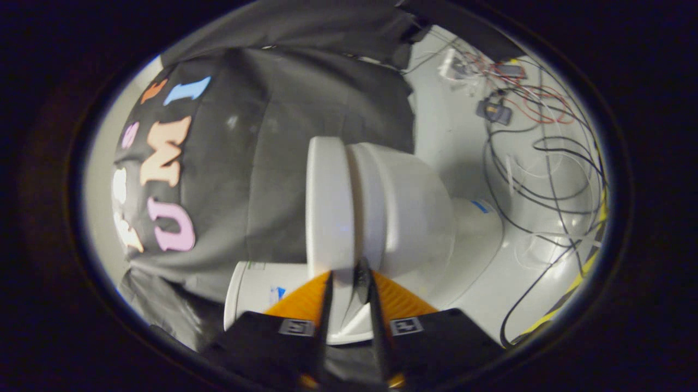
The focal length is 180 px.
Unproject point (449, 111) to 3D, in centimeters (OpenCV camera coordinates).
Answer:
(37.3, -40.5, 52.9)

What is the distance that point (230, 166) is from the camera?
0.608 meters

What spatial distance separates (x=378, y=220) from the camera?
0.172 meters

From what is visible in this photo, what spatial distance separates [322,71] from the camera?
61.7 centimetres

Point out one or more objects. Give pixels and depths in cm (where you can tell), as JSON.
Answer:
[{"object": "pedestal", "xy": [475, 234]}, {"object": "white floor", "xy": [458, 136], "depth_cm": 50.7}, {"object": "black cloth wall", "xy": [283, 136], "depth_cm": 65.6}]

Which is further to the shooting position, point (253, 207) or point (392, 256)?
point (253, 207)

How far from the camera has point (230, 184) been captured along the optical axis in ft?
2.026

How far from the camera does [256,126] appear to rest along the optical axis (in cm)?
61.8

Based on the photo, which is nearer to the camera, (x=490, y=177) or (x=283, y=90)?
(x=490, y=177)

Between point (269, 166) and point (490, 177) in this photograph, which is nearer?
point (490, 177)

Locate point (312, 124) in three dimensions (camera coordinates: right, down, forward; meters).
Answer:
(-0.170, -0.379, 0.674)

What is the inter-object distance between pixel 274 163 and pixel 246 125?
251 millimetres

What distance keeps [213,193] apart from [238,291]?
48.2 cm

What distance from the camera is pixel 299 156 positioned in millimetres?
681

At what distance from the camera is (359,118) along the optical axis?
0.697 metres

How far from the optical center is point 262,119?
622 mm

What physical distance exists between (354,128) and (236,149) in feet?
1.699

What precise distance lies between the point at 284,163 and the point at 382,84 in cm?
64.9
